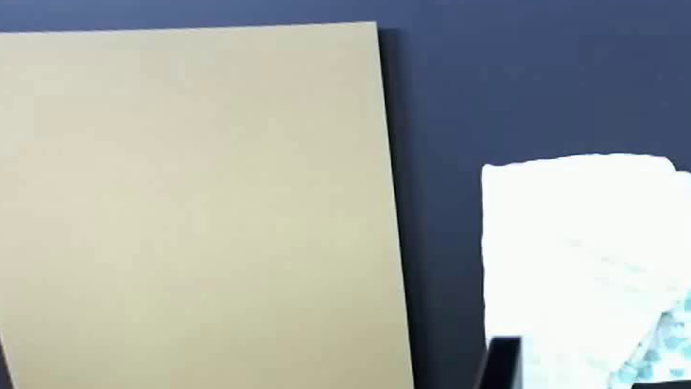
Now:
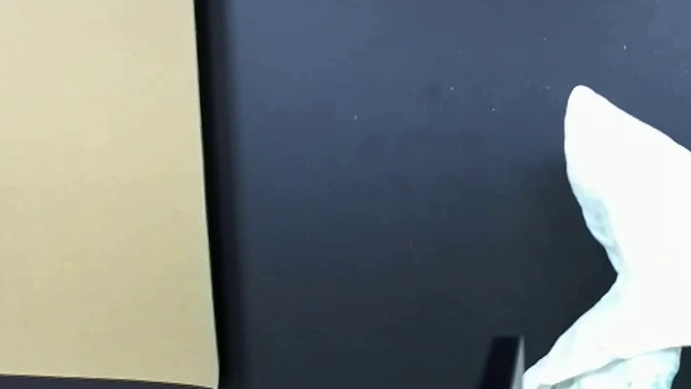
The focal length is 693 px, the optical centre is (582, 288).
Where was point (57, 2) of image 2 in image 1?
[295, 325]
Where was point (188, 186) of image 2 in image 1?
out of view
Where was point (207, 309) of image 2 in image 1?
out of view
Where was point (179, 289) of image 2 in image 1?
out of view
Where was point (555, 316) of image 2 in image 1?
out of view
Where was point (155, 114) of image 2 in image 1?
out of view
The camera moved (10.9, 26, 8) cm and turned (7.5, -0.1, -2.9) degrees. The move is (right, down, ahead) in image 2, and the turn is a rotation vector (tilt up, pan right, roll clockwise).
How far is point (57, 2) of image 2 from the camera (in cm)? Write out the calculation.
Match in image 1: (295, 325)
Lens distortion: small
Without the rotation = (295, 325) rotated by (-7.5, 0.1, 2.9) degrees = (288, 402)
Parallax in y = 402 - 2 = 400 px
Pixels from centre = 402 - 288 = 114 px
Depth = (focal length * move down - pixels from centre * move ahead) / parallax = (693 * 26 - 114 * 8) / 400 = (18018 - 912) / 400 = 17106 / 400 = 42.8 cm
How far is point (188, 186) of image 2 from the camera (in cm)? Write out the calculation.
Match in image 1: out of view, so can't triangulate
Depth ≈ 44.7 cm
